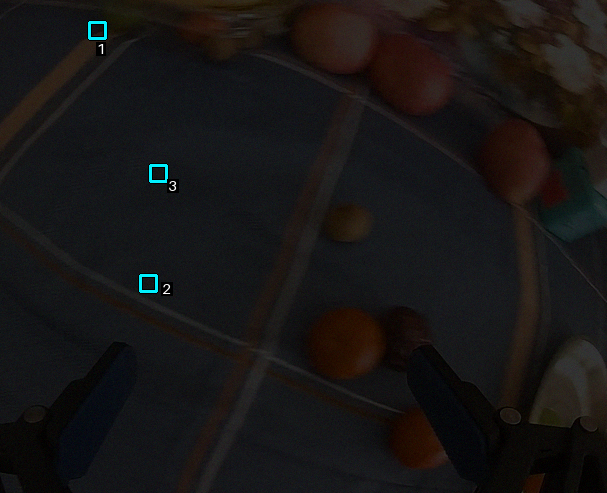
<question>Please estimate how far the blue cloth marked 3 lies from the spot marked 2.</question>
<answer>67 mm</answer>
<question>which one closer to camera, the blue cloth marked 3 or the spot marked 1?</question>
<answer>the blue cloth marked 3</answer>
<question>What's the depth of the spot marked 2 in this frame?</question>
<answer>153 mm</answer>
